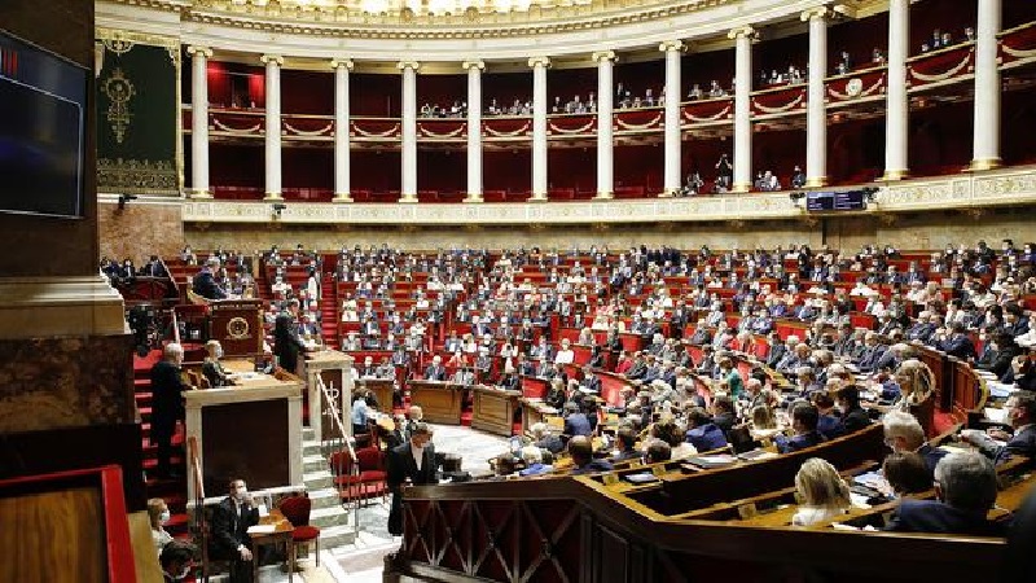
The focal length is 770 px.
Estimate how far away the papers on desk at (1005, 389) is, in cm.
829.7
